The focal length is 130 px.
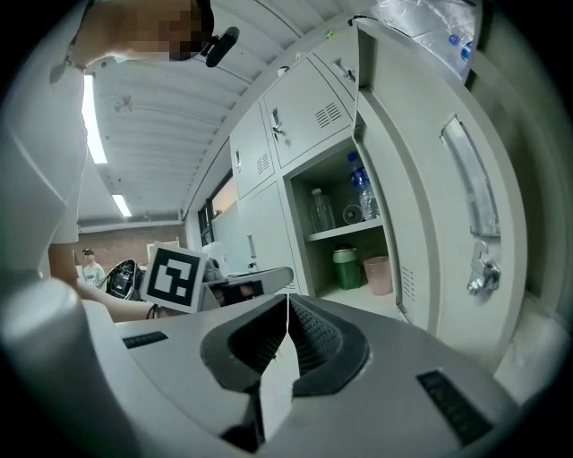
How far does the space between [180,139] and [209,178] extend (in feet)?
2.941

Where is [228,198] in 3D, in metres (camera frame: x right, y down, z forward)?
(-1.081, -0.563, 2.339)

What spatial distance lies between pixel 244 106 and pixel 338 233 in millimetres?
1776

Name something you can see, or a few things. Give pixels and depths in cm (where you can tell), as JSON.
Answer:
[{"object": "pink cup", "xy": [379, 275], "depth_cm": 31.9}, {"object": "open locker door", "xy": [448, 179]}, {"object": "green lidded container", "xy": [346, 269], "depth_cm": 41.6}]

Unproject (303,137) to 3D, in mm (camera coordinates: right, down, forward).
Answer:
(49, -279, 366)

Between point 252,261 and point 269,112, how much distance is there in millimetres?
648

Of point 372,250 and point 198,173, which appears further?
point 198,173

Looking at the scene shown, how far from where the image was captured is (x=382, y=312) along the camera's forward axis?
0.832 ft

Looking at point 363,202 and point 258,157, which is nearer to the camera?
point 363,202

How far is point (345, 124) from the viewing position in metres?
0.282

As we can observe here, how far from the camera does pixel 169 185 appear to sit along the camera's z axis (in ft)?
7.761

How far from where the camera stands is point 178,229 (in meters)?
3.613

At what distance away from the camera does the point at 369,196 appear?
0.369 metres

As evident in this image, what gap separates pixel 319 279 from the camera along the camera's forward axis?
0.456 metres

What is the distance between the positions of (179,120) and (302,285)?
2.265 metres

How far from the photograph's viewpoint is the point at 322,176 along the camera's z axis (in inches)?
19.90

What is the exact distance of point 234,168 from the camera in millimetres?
651

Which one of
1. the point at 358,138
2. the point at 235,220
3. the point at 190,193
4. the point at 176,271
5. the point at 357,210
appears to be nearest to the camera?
the point at 176,271
